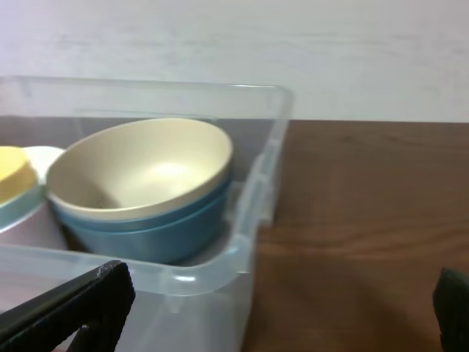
- How big is the gap between the gripper tips and the blue bowl at pixel (165, 243)?
A) 130 millimetres B) 86 millimetres C) 197 millimetres
- C
